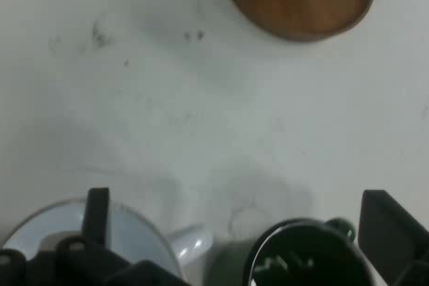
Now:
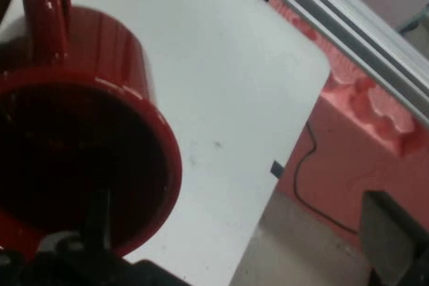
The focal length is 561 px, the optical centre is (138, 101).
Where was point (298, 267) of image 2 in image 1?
out of view
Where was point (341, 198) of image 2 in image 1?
out of view
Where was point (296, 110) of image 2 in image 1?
out of view
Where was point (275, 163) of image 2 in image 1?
out of view
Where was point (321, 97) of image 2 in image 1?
out of view
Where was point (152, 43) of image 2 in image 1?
out of view
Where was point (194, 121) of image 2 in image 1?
out of view
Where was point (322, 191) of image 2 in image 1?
out of view
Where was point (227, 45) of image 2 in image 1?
out of view
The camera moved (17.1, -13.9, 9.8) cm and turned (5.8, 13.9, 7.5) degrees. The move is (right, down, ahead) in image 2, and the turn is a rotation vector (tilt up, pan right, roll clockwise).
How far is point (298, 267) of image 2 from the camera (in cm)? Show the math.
Same point in image 1: out of view, so can't triangulate
Depth by eye ≈ 131.9 cm
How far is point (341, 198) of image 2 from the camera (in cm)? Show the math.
Same point in image 1: out of view, so can't triangulate
Depth by eye ≈ 127.1 cm
